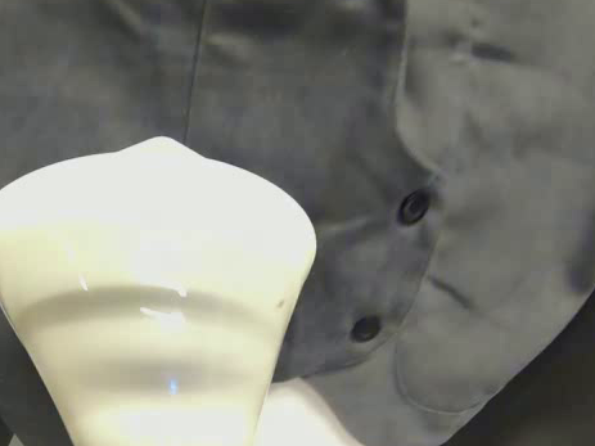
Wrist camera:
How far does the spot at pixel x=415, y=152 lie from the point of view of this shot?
18.0 cm
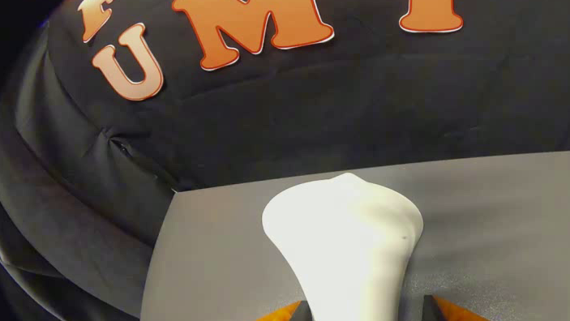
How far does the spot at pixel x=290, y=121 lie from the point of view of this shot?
82.9 cm
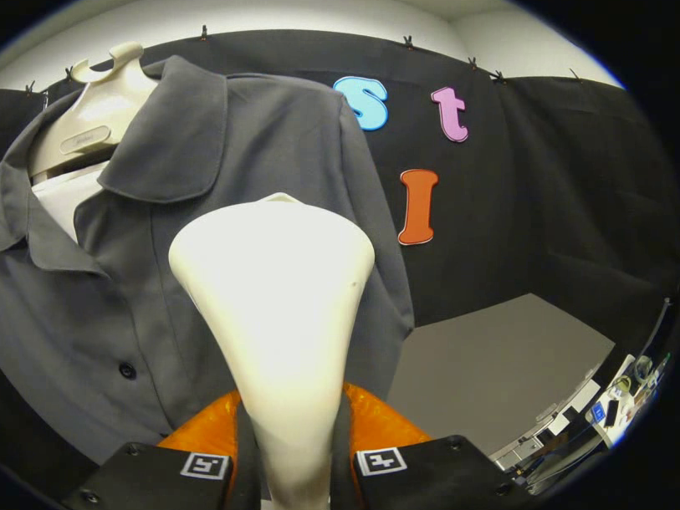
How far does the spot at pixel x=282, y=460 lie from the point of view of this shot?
8.3 cm
